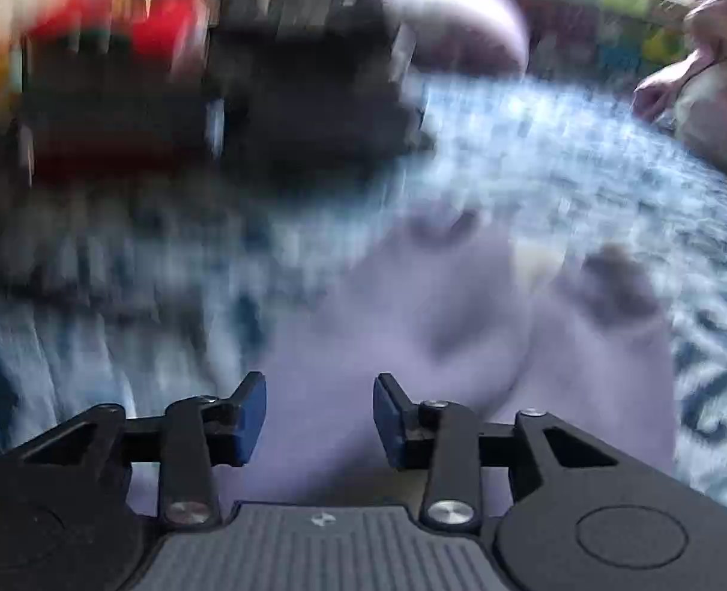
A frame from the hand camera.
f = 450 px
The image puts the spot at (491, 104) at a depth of 81.1 centimetres.
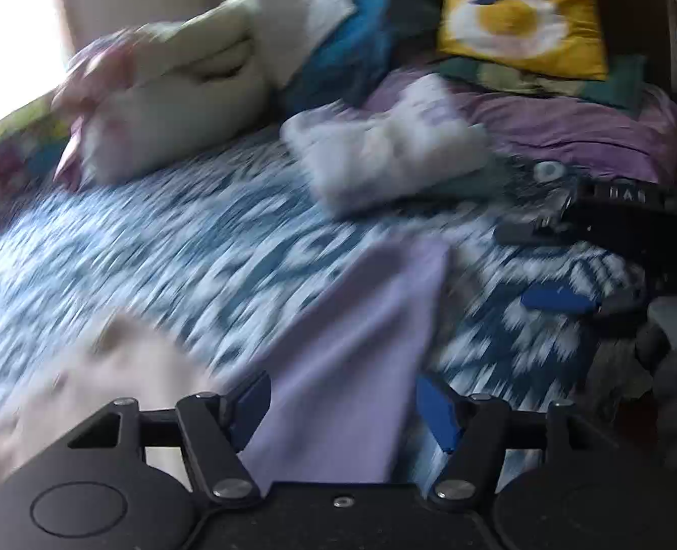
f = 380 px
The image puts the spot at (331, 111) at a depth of 47.4 centimetres.
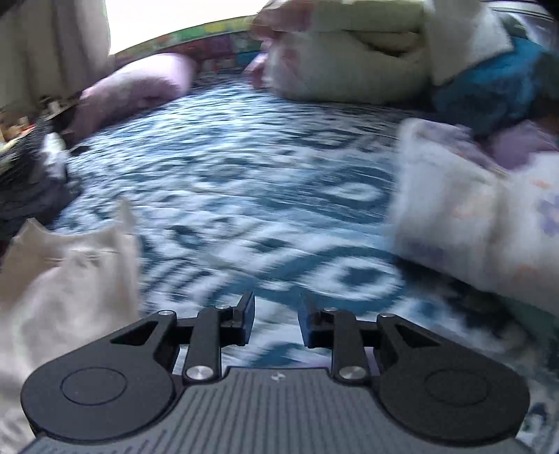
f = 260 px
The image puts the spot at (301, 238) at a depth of 28.5 centimetres.
